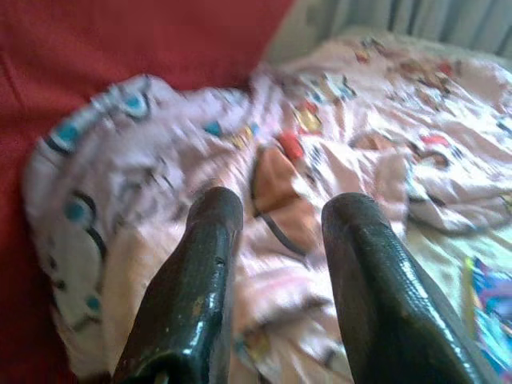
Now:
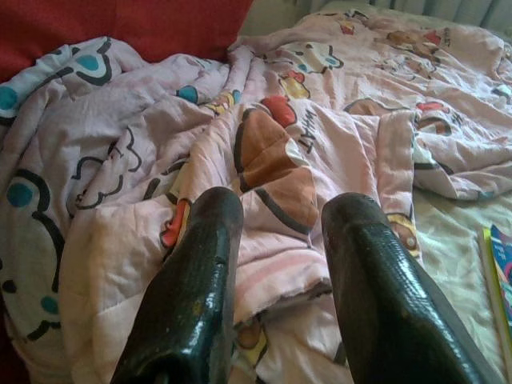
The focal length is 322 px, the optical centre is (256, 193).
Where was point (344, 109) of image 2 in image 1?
[351, 142]
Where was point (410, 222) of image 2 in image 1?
hidden
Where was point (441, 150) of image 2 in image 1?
[435, 185]
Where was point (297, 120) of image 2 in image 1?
[305, 156]
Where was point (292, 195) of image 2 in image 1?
[295, 223]
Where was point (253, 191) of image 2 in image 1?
[262, 218]
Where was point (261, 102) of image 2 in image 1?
[275, 137]
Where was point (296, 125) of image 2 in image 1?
[304, 160]
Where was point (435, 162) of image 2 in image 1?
[427, 197]
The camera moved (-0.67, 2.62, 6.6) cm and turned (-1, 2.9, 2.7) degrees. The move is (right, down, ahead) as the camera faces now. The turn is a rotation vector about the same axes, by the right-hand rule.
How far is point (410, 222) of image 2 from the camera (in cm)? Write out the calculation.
In image 1: hidden, so can't triangulate
Estimated depth ≈ 37.8 cm
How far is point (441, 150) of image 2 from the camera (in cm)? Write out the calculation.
In image 1: (435, 185)
Lens distortion: small
Without the rotation = (435, 185) rotated by (1, -2.9, -2.7) degrees = (414, 172)
Disparity in x = 414 − 441 = -27 px
Pixels from centre = 414 − 256 = 158 px
Depth = (focal length × move right − pixels from centre × move ahead) / disparity = (322 × (-0.67) − 158 × 6.6) / (-27) = (-215.74 − 1042.8) / (-27) = -1258.54 / (-27) = 46.6 cm
